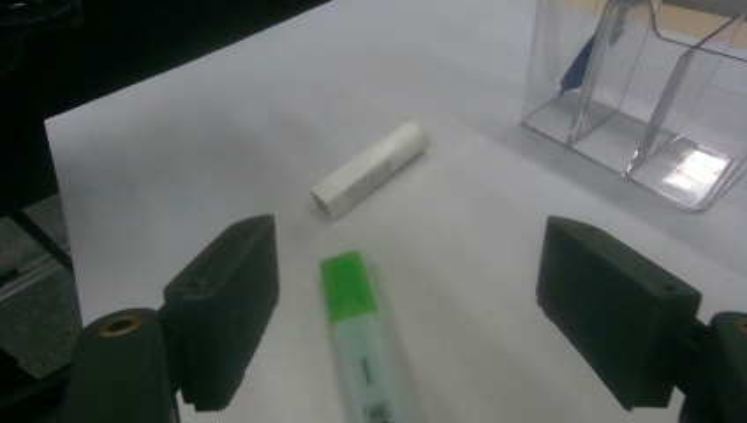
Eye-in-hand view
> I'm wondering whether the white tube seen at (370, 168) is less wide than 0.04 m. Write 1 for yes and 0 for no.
1
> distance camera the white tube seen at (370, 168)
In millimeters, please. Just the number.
250
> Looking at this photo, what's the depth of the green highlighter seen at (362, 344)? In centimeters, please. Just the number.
17.7
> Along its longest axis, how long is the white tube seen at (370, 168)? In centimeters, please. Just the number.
9.0
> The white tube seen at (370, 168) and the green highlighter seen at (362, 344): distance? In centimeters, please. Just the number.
11.5
